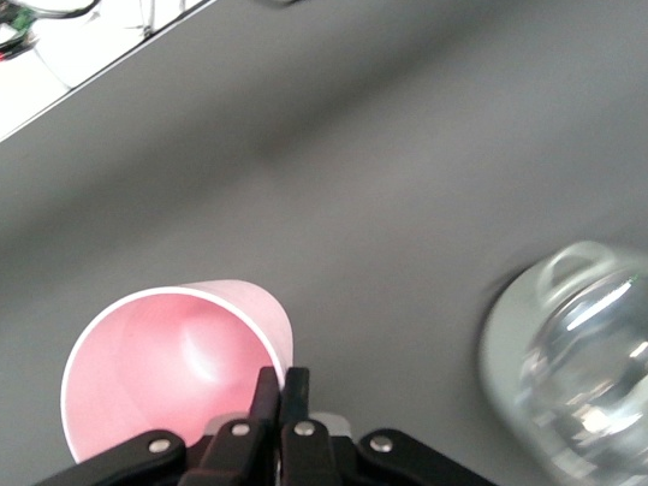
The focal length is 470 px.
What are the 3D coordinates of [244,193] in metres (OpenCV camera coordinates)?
(-0.098, -0.061, 0.569)

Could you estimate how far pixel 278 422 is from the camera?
135 mm

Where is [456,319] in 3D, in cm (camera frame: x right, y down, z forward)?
(16.5, 9.5, 58.8)

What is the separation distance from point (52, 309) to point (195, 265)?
7.79 inches

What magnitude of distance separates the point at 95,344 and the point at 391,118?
46.9cm

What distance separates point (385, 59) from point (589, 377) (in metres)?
0.457

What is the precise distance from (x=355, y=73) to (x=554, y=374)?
1.436ft

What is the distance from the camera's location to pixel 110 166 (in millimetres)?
565

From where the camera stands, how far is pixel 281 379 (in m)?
0.146

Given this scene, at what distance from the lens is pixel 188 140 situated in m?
0.562

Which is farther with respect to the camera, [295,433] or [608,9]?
[608,9]

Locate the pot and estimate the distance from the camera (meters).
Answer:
(590, 380), 0.577 meters

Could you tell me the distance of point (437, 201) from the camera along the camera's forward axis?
1.874ft

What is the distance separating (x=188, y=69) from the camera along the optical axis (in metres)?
0.552

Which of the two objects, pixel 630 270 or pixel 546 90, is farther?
pixel 546 90

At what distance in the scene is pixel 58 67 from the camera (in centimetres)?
55.7

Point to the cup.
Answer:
(170, 368)

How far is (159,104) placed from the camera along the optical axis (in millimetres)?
557
